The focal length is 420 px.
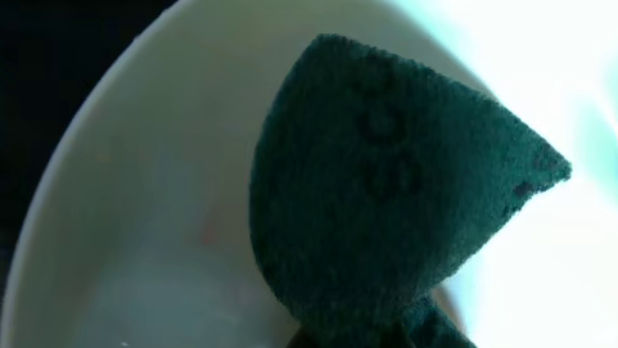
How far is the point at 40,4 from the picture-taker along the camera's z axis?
0.307 feet

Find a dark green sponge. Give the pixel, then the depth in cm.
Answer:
(386, 200), 7.0 cm

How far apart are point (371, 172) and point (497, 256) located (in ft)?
0.22

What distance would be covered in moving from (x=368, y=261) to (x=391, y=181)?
0.01 m

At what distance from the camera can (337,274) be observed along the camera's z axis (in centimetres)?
7.1

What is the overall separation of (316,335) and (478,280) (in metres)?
0.06

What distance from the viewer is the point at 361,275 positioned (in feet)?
0.23

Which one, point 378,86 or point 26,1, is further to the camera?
point 26,1

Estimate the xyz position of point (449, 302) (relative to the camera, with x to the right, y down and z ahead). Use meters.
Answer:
(0.040, 0.037, 0.114)

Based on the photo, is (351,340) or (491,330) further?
(491,330)

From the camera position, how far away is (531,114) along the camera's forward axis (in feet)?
0.39

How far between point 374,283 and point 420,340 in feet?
0.09

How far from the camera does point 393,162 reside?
0.07m

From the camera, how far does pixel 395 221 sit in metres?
0.07

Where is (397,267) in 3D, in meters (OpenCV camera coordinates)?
(0.015, 0.016, 0.070)

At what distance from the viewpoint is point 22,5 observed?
93 mm

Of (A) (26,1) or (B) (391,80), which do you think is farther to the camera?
(A) (26,1)

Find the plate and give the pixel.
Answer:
[130, 252]

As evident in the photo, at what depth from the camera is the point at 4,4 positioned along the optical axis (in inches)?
3.62
